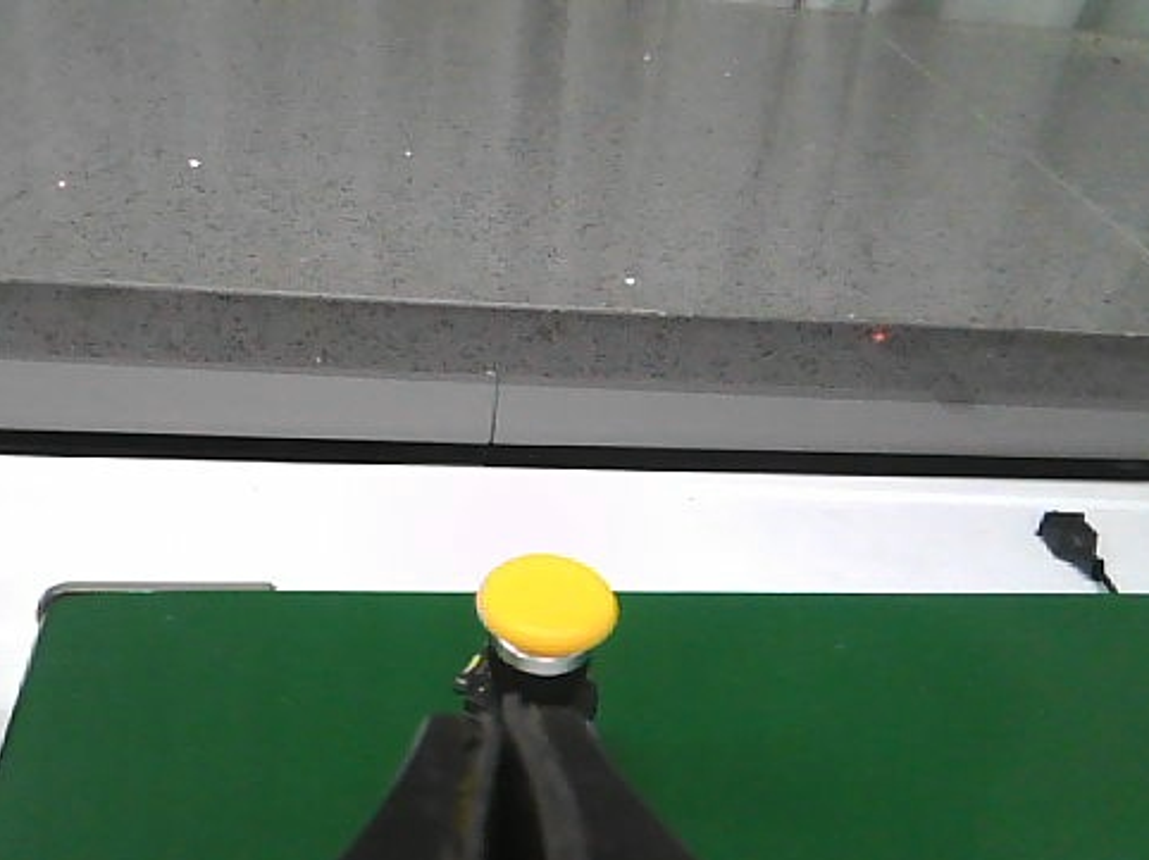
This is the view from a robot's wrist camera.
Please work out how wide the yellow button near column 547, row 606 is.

Somewhere near 38 mm.

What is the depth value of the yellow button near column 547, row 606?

About 315 mm from the camera.

